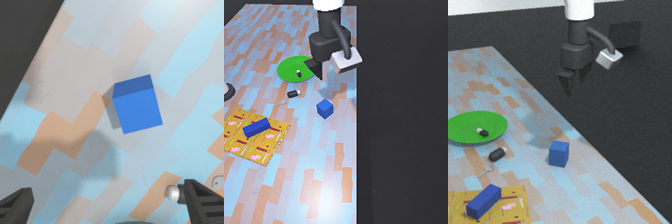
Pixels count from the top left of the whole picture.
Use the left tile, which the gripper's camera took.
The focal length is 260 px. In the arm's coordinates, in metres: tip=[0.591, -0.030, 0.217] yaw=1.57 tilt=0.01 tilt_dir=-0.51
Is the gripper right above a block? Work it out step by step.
Block: at (136, 104)
Going straight down, the gripper lands at: (121, 69)
Gap right in the image ≈ 0.014 m
Gap up in the image ≈ -0.023 m
Image right, in the arm's axes = (cos(yaw), sin(yaw)) = (cos(1.57), sin(1.57)) = (0.001, 1.000)
Image up, in the arm's axes = (-sin(yaw), cos(yaw)) = (-1.000, 0.001)
Move = gap right · image right + gap up · image up = 0.014 · (0.001, 1.000) + (-0.023) · (-1.000, 0.001) = (0.023, 0.014) m
Target = tip + move = (0.591, -0.030) + (0.023, 0.014) = (0.614, -0.016) m
Length of the move = √(0.023² + 0.014²) = 0.027 m
Lined up (within 0.02 m)? 0.027 ≥ 0.02, so no
